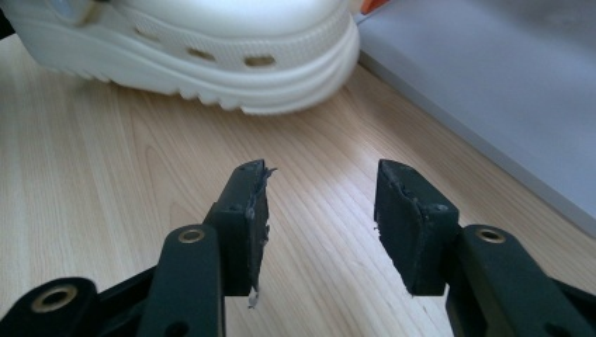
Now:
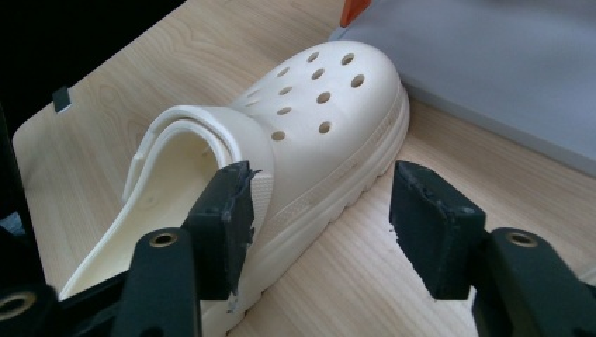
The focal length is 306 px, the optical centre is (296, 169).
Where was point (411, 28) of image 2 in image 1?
[433, 32]
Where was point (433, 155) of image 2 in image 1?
[426, 172]
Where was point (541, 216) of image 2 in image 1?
hidden
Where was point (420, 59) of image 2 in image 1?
[436, 67]
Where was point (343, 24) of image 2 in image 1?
[364, 11]
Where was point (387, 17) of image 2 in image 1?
[411, 14]
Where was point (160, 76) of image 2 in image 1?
hidden
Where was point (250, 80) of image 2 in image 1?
hidden
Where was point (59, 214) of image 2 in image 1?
[18, 149]
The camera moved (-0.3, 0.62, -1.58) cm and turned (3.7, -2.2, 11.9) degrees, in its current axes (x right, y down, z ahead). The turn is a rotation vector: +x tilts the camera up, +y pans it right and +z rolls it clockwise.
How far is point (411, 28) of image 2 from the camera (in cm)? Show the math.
Match in image 1: (433, 32)
Lens distortion: small
Without the rotation = (433, 32) rotated by (-3.7, 2.2, -11.9) degrees = (414, 27)
Disparity in x = 414 - 411 = 3 px, too small to triangulate
Depth by eye ≈ 26.2 cm
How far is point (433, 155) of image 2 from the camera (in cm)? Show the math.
Match in image 1: (426, 172)
Lens distortion: small
Without the rotation = (426, 172) rotated by (-3.7, 2.2, -11.9) degrees = (440, 163)
Disparity in y = 163 - 155 = 8 px, too small to triangulate
Depth by eye ≈ 20.7 cm
